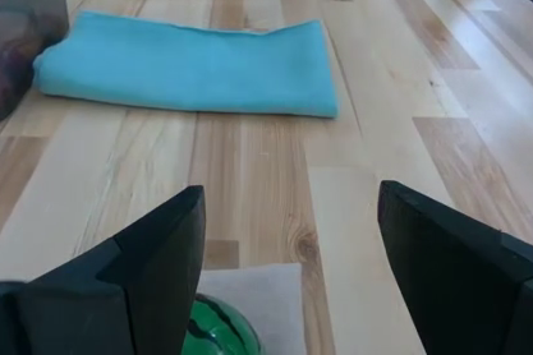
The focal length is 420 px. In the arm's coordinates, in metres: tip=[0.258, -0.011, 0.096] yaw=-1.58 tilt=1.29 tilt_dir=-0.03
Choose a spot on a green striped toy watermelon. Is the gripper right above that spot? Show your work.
Green striped toy watermelon: at (220, 335)
Where the gripper would land: below the picture
Gap right in the picture ≈ -0.018 m
Gap up in the picture ≈ -0.014 m, ignoring height (the point only appears above the landing spot because of the viewpoint)
Picture right, in the arm's axes = (cos(yaw), sin(yaw)) = (cos(-1.58), sin(-1.58)) = (-0.009, -1.000)
Picture up, in the arm's axes = (-sin(yaw), cos(yaw)) = (1.000, -0.009)
Move = gap right × picture right + gap up × picture up = -0.018 × (-0.009, -1.000) + (-0.014) × (1.000, -0.009) = (-0.014, 0.018) m
Goal = tip + move = (0.258, -0.011) + (-0.014, 0.018) = (0.244, 0.007) m
Length of the move = √((-0.014)² + 0.018²) = 0.023 m
Lined up (within 0.02 m)? 0.023 ≥ 0.02, so no
